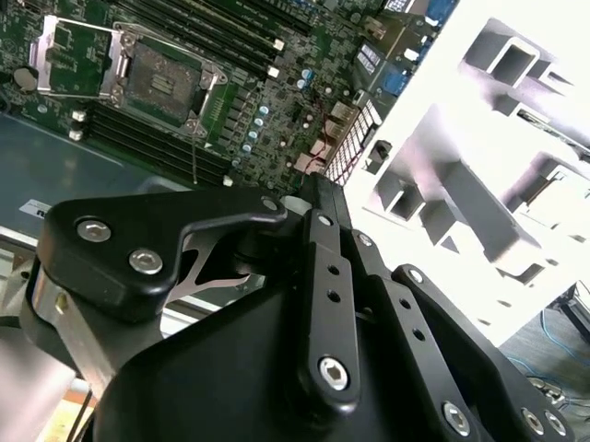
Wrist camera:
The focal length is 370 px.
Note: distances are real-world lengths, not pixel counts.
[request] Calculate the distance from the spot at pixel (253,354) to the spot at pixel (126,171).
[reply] 33.9 cm
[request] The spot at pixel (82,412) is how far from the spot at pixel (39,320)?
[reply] 52.2 cm
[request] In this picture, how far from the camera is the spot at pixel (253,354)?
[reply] 6.7 cm
